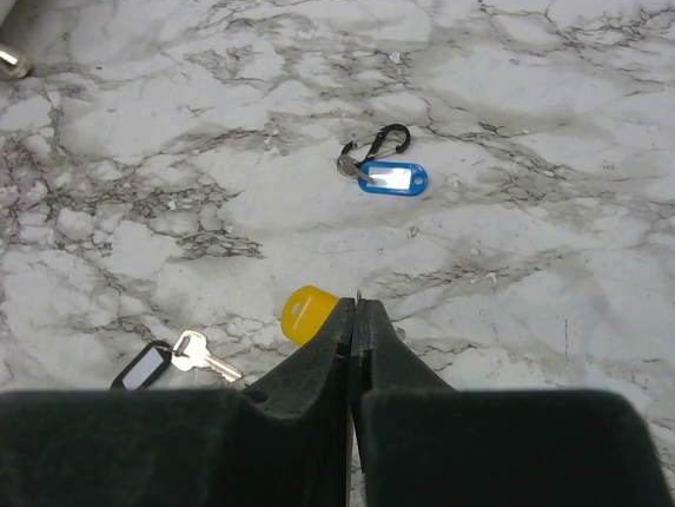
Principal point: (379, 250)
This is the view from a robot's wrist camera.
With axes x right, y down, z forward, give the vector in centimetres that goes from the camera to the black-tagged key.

[-14.8, 7.3, 29.7]

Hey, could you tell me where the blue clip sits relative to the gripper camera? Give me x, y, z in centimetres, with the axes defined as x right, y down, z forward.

[1.2, -4.9, 31.4]

